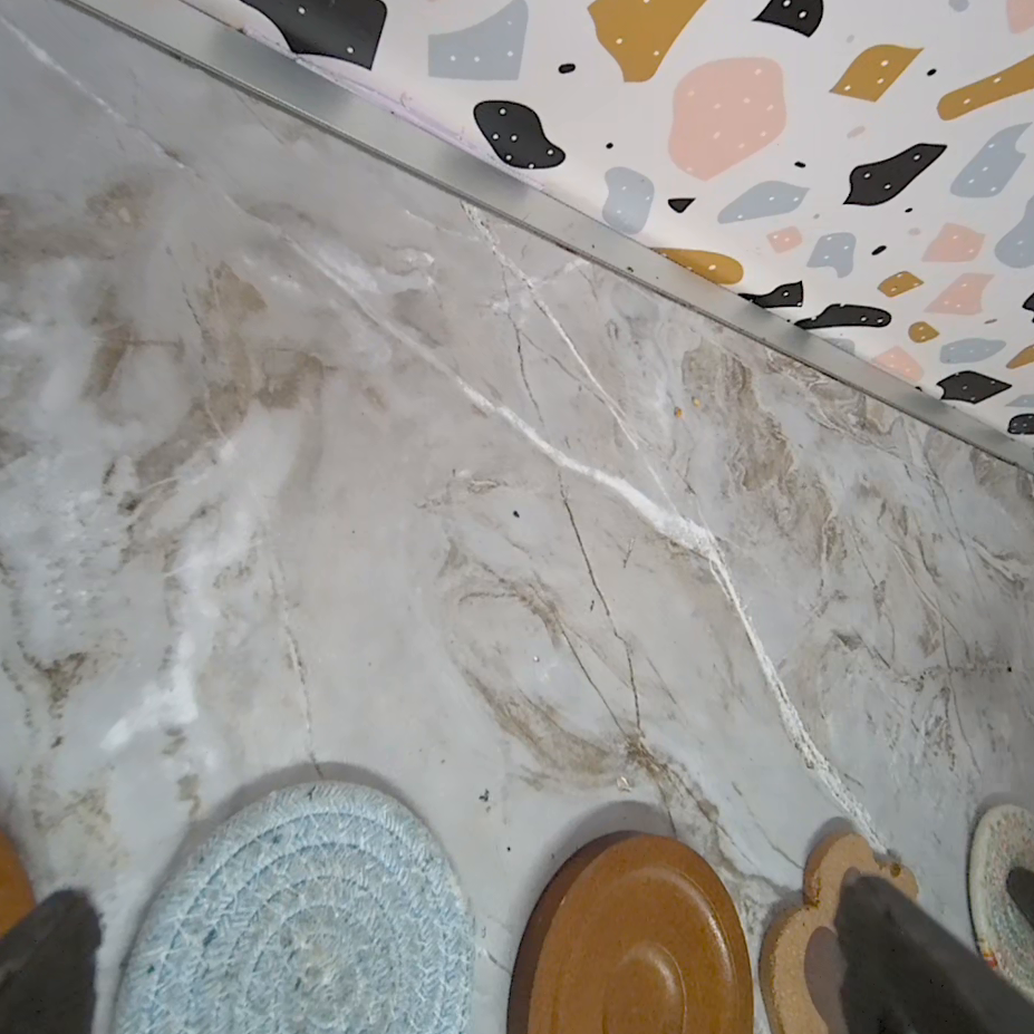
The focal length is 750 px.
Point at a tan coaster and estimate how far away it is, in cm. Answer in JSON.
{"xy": [805, 969], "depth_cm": 31.5}
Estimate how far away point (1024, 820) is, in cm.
45.4
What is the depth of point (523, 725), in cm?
27.2
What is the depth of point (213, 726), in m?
0.214
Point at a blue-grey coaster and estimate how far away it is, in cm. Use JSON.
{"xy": [300, 965], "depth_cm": 20.7}
